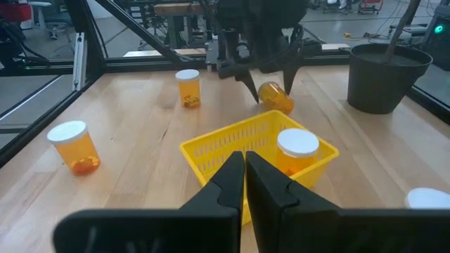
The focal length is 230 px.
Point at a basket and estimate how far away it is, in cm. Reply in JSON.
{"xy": [249, 135], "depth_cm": 32.5}
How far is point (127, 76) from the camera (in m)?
0.61
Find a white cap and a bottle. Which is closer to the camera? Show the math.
White cap: pixel (297, 141), depth ≈ 26.0 cm
Bottle: pixel (277, 100), depth ≈ 42.4 cm
Compare the depths: 26.0 < 42.4
Closer: white cap
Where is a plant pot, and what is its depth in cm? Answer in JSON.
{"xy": [382, 81], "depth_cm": 37.4}
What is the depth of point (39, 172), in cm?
32.9
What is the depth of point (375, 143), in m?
0.35
